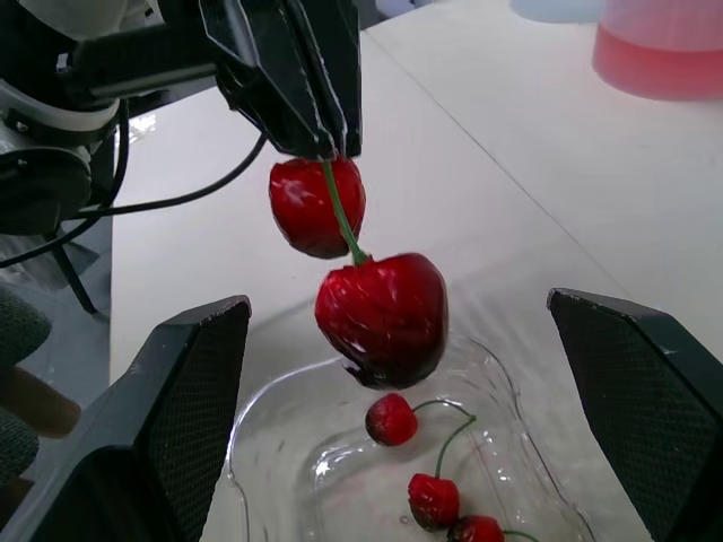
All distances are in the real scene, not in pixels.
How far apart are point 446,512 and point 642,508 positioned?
0.631ft

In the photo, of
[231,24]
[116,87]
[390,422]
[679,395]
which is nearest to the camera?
[679,395]

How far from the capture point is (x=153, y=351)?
6.9 cm

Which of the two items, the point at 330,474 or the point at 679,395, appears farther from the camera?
the point at 330,474

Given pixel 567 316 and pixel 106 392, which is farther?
pixel 567 316

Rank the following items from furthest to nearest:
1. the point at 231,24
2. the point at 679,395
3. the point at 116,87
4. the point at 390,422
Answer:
the point at 390,422, the point at 116,87, the point at 231,24, the point at 679,395

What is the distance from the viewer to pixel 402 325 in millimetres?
87

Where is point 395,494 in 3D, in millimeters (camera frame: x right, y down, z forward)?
(21, 139, 275)

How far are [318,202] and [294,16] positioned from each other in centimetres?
3.8

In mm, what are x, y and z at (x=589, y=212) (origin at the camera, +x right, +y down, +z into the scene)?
(198, -52, 382)

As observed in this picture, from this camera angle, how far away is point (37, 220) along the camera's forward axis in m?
0.245

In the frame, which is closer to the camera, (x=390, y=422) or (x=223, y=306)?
(x=223, y=306)

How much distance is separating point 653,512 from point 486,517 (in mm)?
191

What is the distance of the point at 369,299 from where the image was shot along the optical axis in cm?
8.8

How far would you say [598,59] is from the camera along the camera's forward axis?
502mm

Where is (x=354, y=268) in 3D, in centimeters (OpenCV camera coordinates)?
(-0.2, -0.1, 9.5)

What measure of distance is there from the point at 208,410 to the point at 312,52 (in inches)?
2.57

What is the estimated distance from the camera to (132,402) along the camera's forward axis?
0.060 meters

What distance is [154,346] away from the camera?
7.0cm

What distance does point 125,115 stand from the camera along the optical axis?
0.865 feet

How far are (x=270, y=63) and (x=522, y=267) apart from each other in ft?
1.051

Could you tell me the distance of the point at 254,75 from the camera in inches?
3.25
